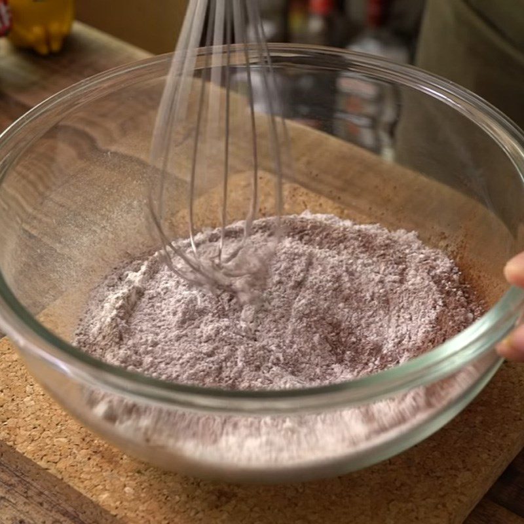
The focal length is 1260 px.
lens-to-brown powder clump distance: 578 millimeters.
camera depth of the point at column 317, row 433: 485 millimeters.
the point at column 190, row 263 z-depth: 590 millimeters.
camera depth of the point at column 437, row 213: 647 millimeters.
the point at column 371, row 289 distance from lens: 595 millimeters.
